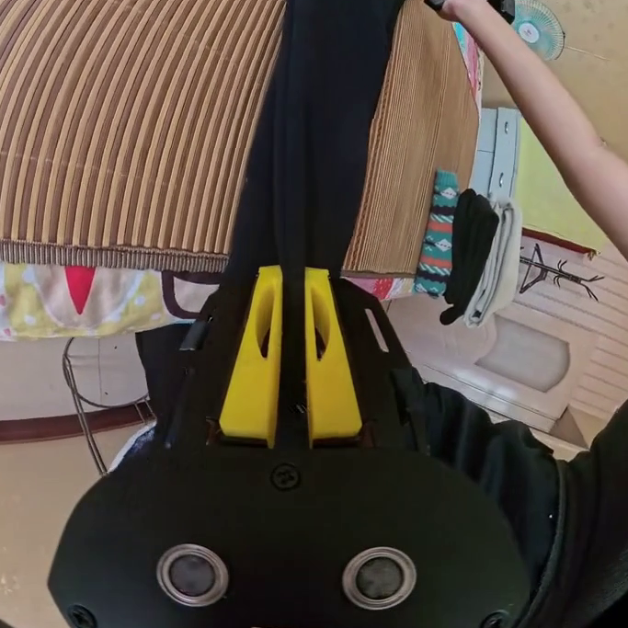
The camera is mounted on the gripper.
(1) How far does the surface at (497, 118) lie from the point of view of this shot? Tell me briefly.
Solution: Close to 1.35 m.
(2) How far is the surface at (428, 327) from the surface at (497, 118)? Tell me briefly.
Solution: I'd say 1.99 m.
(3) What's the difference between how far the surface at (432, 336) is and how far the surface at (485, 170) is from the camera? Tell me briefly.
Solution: by 0.88 m
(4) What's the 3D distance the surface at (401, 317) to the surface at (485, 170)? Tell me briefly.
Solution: Around 1.58 m.
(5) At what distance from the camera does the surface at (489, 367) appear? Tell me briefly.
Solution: 2.13 m.
